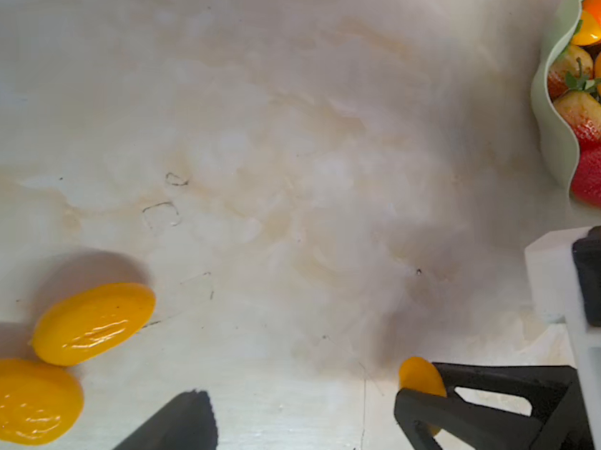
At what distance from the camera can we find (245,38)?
236mm

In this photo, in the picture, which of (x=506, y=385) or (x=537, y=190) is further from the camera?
(x=537, y=190)

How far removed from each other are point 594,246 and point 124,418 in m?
0.198

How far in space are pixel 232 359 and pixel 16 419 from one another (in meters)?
0.078

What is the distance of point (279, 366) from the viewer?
0.260 meters

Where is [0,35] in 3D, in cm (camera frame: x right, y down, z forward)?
(-10.4, -6.7, 20.4)

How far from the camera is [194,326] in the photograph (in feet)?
0.793

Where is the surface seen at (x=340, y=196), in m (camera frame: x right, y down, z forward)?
(0.023, -0.015, 0.264)

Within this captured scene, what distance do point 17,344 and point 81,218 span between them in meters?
0.046

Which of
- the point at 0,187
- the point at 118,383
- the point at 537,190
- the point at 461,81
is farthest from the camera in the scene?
the point at 537,190

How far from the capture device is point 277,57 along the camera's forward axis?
24.3 cm

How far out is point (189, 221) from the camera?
23.6 cm

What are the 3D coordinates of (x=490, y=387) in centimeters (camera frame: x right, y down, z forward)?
(9.7, 7.7, 24.1)

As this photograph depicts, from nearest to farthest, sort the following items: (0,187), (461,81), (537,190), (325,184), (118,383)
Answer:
1. (0,187)
2. (118,383)
3. (325,184)
4. (461,81)
5. (537,190)

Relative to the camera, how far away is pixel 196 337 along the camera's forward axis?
0.243 meters

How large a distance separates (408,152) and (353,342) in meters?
0.104

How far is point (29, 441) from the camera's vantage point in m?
0.205

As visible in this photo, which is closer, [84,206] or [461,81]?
[84,206]

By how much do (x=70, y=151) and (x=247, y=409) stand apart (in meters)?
0.132

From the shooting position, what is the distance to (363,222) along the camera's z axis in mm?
271

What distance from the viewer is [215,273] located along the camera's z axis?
0.243 meters

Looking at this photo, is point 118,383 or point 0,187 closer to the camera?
point 0,187

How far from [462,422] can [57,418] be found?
0.492 ft
